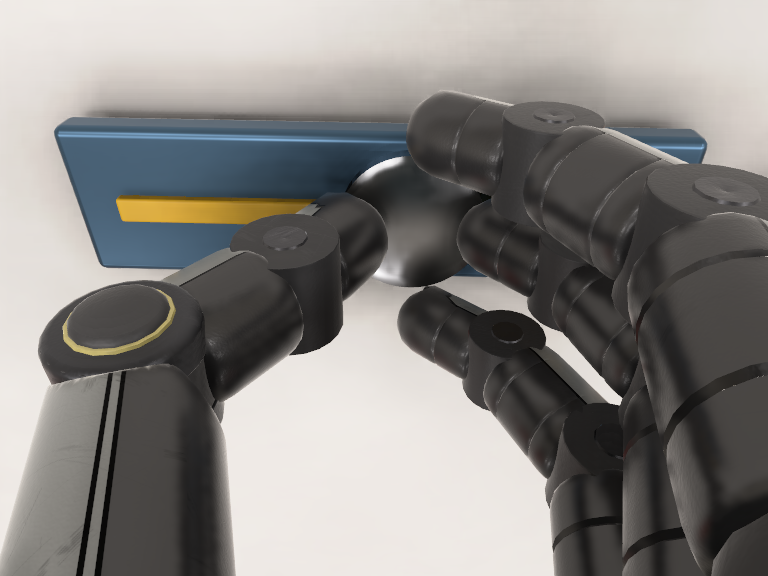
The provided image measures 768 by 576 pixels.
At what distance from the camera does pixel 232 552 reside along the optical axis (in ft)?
0.266

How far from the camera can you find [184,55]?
163 millimetres

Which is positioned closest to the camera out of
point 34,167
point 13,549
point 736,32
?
point 13,549

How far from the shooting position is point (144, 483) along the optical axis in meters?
0.075

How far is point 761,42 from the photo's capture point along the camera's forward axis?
0.513 feet

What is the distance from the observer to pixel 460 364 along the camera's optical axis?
0.514 feet

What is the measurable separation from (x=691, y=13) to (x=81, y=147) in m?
0.177

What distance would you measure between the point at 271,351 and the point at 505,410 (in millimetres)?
62

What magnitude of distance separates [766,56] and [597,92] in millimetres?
47

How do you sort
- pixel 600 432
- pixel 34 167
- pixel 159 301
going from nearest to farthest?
1. pixel 159 301
2. pixel 600 432
3. pixel 34 167

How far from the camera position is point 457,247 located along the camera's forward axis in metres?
0.169

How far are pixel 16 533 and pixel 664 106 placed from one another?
0.185 m

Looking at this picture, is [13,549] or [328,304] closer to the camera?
[13,549]

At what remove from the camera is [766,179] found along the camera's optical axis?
0.296 feet

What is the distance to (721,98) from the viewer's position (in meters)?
0.166

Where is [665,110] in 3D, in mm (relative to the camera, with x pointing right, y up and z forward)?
(86, 54, 168)

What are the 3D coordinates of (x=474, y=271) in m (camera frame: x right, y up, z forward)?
(0.030, 0.005, 0.184)

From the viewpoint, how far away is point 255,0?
0.154 meters

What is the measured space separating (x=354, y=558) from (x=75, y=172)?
0.869 feet

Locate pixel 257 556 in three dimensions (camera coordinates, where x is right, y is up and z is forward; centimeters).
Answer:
(-7.6, -16.1, 33.1)

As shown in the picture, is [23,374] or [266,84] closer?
[266,84]

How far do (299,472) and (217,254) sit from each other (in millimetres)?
185

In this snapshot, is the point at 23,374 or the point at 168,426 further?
the point at 23,374
